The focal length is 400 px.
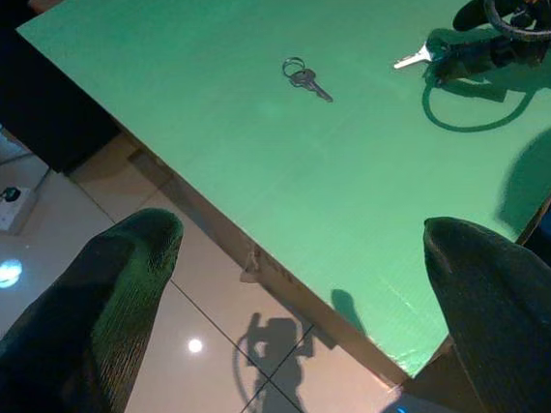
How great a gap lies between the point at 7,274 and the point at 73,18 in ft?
2.208

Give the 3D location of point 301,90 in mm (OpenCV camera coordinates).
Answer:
(24, -106, 358)

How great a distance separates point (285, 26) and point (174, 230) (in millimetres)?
369

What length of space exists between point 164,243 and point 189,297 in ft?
2.488

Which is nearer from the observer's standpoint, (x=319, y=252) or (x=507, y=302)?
(x=507, y=302)

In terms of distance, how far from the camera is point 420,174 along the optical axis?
302mm

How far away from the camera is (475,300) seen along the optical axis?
7.7 centimetres

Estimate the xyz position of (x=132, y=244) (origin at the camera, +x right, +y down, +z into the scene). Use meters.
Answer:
(-0.028, 0.008, 0.077)

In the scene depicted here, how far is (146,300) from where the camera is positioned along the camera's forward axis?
0.082m

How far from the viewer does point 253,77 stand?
0.374 meters

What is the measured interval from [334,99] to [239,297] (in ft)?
1.795

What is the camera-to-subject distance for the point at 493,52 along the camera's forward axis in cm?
29.0

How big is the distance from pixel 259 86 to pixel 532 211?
24.4 centimetres

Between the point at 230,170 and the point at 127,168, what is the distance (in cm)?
74.0

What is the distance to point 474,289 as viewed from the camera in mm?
77

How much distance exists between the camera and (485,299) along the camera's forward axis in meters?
0.074

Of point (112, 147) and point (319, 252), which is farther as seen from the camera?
point (112, 147)

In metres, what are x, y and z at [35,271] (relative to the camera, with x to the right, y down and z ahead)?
(-0.540, 0.146, 0.870)

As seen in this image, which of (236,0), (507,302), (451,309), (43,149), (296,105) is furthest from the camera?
(43,149)

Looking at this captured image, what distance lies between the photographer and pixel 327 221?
0.293 m

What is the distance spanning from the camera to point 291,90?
14.17 inches

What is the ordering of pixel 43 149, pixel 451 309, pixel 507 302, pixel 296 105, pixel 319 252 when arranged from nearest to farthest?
pixel 507 302
pixel 451 309
pixel 319 252
pixel 296 105
pixel 43 149

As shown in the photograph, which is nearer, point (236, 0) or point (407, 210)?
point (407, 210)
